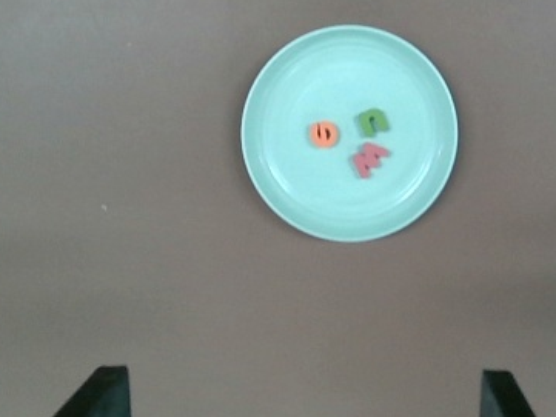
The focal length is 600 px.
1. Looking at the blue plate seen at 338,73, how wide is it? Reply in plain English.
From the image, the width of the blue plate seen at 338,73 is estimated at 19.8 cm.
